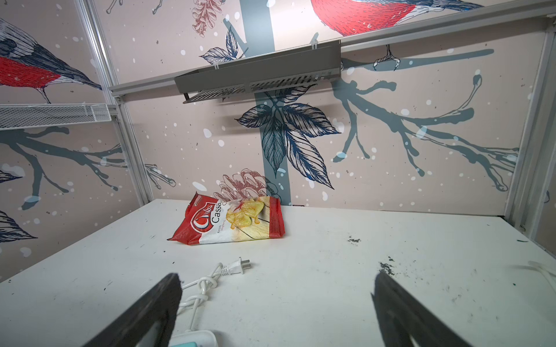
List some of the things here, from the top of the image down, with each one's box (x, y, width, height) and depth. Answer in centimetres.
gray metal tray: [174, 40, 167, 63]; 39.7 cm
red chip bag: [168, 193, 117, 52]; 51.6 cm

